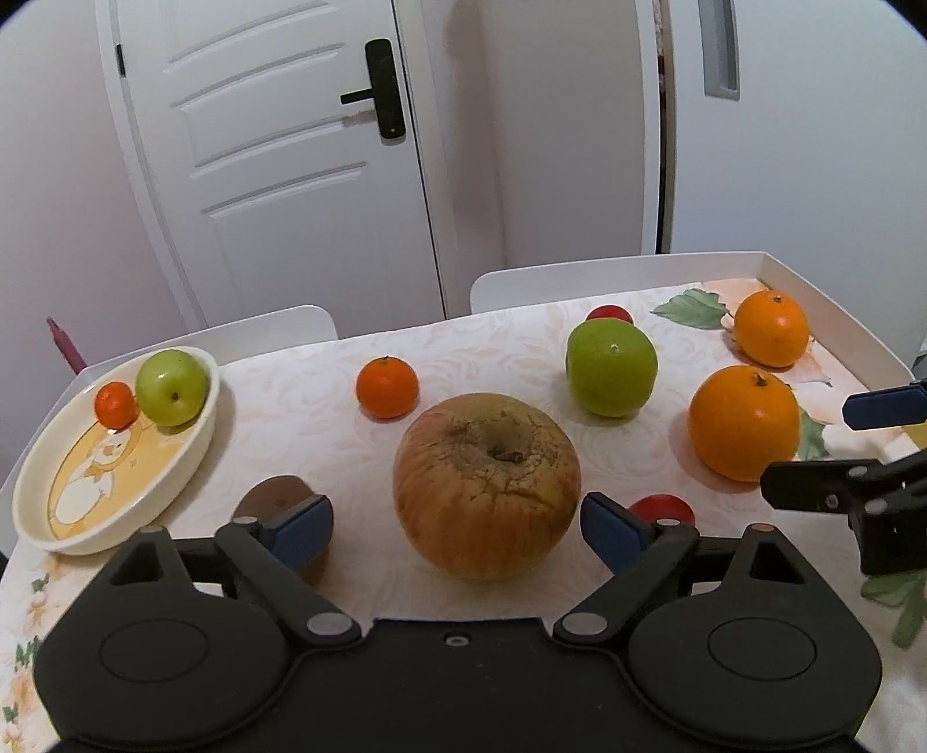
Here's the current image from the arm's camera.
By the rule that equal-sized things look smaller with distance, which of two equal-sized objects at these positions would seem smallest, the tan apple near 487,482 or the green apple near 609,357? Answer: The green apple
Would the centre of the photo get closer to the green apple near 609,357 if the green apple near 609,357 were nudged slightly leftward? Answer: Yes
